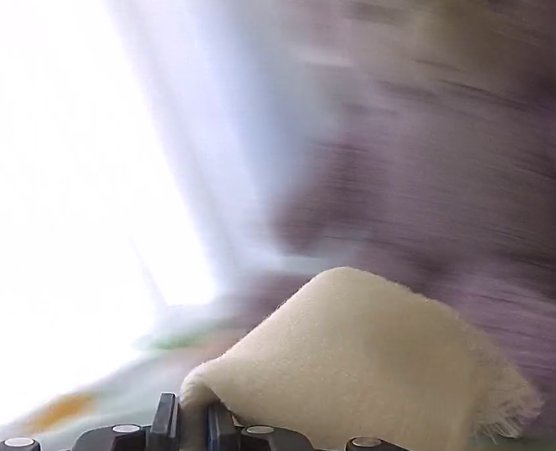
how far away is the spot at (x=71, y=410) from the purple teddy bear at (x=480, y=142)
44.2 cm
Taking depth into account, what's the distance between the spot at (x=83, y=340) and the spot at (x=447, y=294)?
35.6 cm
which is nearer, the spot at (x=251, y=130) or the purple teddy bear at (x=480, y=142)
The purple teddy bear at (x=480, y=142)
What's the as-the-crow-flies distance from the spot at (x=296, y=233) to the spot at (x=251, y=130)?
13.1 cm
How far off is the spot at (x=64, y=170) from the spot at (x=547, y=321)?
40.5 cm
